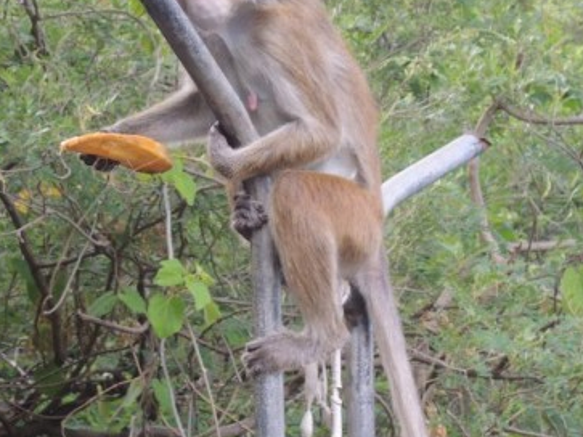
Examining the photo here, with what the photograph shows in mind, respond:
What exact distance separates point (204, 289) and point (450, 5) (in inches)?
117

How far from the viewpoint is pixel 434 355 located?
5233mm

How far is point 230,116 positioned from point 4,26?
6.41 ft

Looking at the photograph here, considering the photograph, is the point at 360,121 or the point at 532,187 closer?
the point at 360,121

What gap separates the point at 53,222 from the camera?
16.5 ft

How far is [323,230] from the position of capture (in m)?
3.69

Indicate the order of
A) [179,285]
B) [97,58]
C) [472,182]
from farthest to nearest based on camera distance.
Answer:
[472,182]
[97,58]
[179,285]

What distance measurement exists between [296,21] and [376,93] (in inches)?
69.5

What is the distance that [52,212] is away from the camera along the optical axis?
15.6 ft

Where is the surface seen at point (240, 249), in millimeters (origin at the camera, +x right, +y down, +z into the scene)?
(-175, 106, 5290)

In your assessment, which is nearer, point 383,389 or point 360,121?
point 360,121

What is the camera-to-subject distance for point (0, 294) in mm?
5442

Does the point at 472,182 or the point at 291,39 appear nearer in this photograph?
the point at 291,39

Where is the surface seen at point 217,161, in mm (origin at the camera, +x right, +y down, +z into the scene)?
(-175, -135, 3671)

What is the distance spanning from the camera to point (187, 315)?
16.1 ft

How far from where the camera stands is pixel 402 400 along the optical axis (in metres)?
3.74

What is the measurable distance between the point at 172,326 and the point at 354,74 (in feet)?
2.92

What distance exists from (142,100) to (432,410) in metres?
1.47

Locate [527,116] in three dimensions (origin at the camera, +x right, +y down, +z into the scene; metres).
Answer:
(0.82, -0.36, 5.43)

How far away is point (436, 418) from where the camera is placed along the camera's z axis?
17.5 ft

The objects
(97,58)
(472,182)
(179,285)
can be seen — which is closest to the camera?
(179,285)

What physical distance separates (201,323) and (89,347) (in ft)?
1.24

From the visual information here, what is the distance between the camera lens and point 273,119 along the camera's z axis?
166 inches
